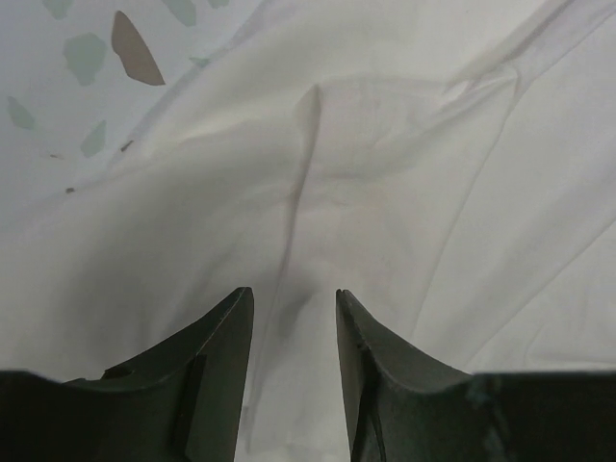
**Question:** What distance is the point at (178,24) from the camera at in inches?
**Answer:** 5.6 inches

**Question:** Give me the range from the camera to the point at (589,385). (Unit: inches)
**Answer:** 1.3 inches

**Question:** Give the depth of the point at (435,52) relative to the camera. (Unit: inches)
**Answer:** 6.6 inches

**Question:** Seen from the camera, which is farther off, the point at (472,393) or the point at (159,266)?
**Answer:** The point at (159,266)

